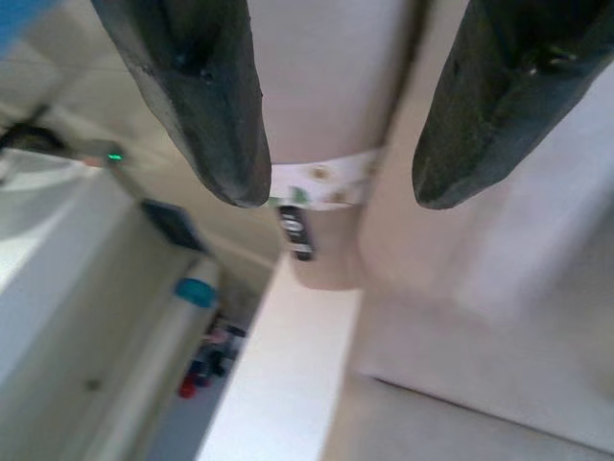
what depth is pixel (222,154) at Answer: 71 millimetres
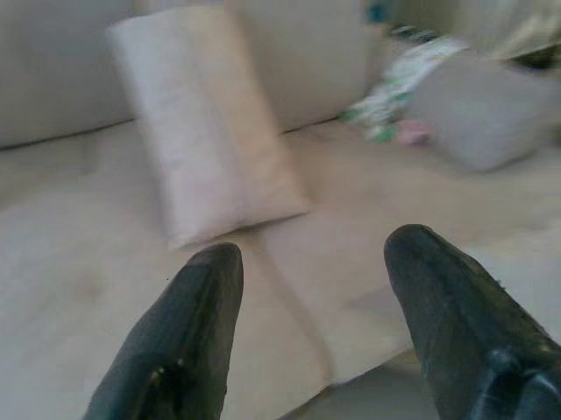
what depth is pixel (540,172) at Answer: 899 millimetres
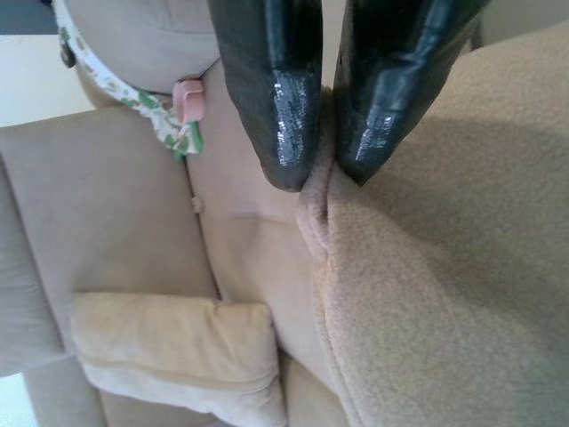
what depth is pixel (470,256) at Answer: 98 millimetres
